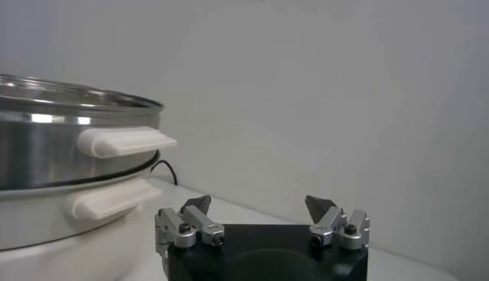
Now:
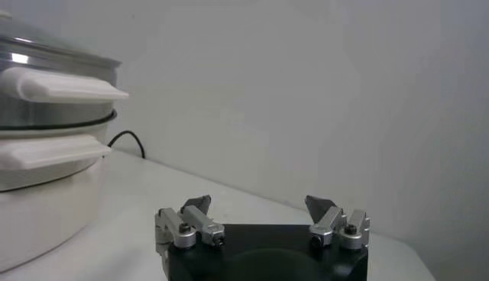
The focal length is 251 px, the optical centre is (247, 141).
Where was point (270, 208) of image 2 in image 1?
hidden
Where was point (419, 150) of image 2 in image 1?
[456, 174]
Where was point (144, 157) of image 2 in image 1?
[176, 184]
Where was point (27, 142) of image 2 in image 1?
[95, 192]
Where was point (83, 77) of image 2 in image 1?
[138, 128]
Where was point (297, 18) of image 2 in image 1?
[322, 48]
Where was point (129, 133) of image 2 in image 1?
[163, 162]
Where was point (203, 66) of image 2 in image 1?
[231, 96]
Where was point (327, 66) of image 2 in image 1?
[354, 93]
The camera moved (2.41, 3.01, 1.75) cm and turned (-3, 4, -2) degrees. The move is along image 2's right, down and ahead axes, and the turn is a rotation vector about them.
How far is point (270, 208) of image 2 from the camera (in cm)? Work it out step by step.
Match in image 1: hidden, so can't triangulate
Estimated depth: about 52.0 cm
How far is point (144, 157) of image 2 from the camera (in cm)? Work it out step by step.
Match in image 1: (176, 184)
Lens distortion: small
Without the rotation = (176, 184) rotated by (3, -4, 2) degrees = (156, 169)
Parallax in x = 156 - 144 = 12 px
Pixels from centre = 156 - 247 = -91 px
Depth = (focal length * move right - pixels from centre * move ahead) / parallax = (251 * 2.41 - (-91) * 1.75) / 12 = (604.91 - (-159.25)) / 12 = 764.16 / 12 = 63.7 cm
